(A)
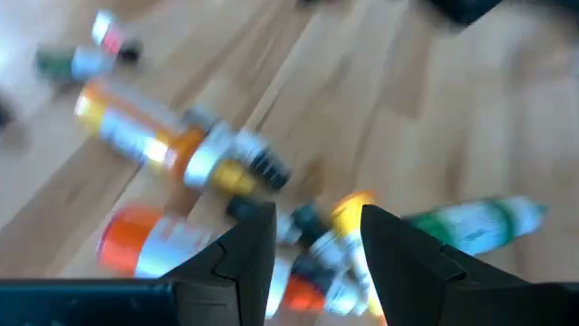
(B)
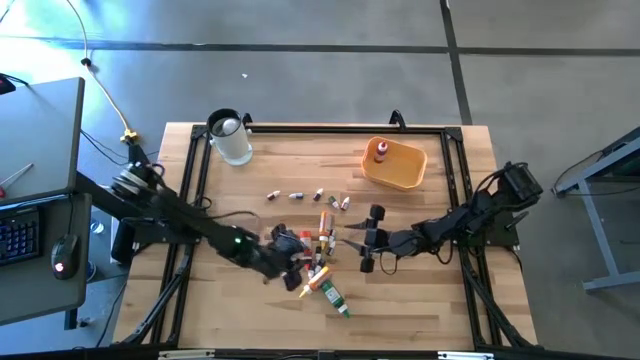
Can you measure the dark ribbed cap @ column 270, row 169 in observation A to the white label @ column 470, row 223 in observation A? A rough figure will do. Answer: Approximately 13 cm
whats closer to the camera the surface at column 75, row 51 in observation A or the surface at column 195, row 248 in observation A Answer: The surface at column 195, row 248 in observation A
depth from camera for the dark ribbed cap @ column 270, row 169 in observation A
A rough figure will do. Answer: Approximately 21 cm
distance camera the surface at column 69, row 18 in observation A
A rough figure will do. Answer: Approximately 26 cm
